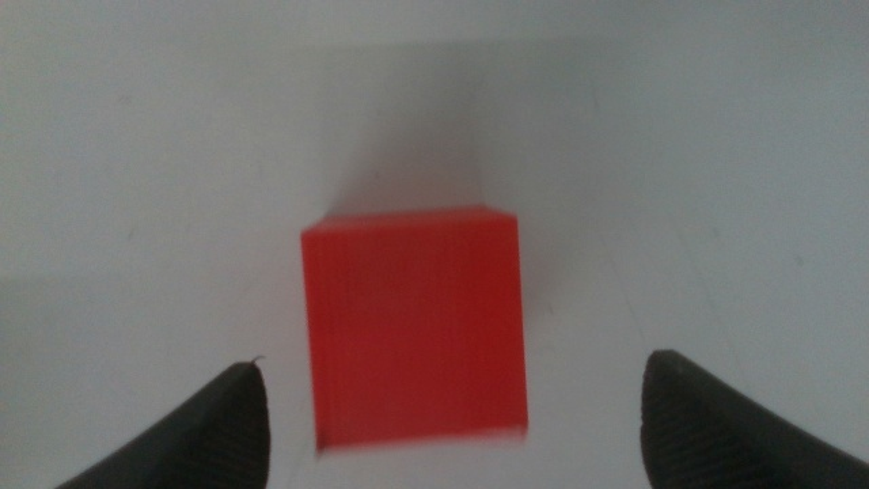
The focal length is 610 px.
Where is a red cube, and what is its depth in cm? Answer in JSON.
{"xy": [414, 294], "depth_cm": 14.5}
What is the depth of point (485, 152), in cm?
18.3
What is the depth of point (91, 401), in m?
0.183
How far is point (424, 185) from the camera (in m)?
0.183
